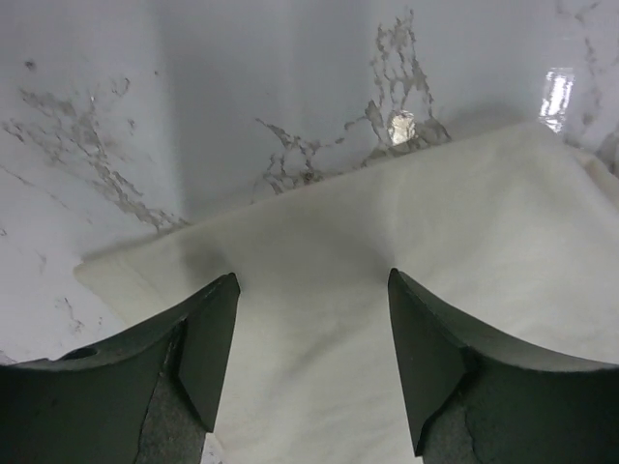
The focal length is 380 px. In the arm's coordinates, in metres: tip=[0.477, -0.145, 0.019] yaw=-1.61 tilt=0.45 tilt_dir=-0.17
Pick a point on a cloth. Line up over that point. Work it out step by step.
Cloth: pixel (499, 219)
Where the gripper would land: (310, 274)
Error right in the picture ≈ 0.074 m
Error up in the picture ≈ 0.022 m
Picture right, in the arm's axes = (cos(yaw), sin(yaw)) = (cos(-1.61), sin(-1.61)) = (-0.039, -0.999)
Picture up, in the arm's axes = (-sin(yaw), cos(yaw)) = (0.999, -0.039)
Move = error right * picture right + error up * picture up = 0.074 * (-0.039, -0.999) + 0.022 * (0.999, -0.039) = (0.019, -0.075) m
Goal = tip + move = (0.477, -0.145) + (0.019, -0.075) = (0.496, -0.220) m
Length of the move = sqrt(0.019^2 + (-0.075)^2) = 0.077 m
Lined up already (within 0.02 m)? 0.077 >= 0.02, so no
